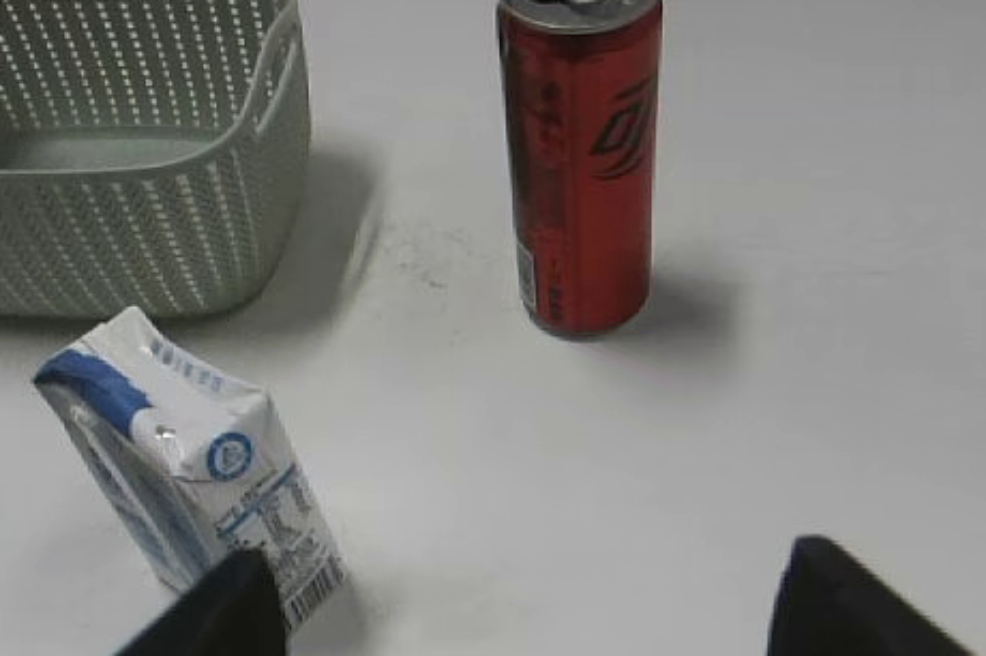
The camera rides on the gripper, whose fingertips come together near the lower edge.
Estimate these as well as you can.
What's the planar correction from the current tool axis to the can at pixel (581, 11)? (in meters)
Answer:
Move the gripper 0.021 m to the right and 0.051 m up.
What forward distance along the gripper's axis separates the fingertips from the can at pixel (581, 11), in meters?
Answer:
Still 0.245 m.
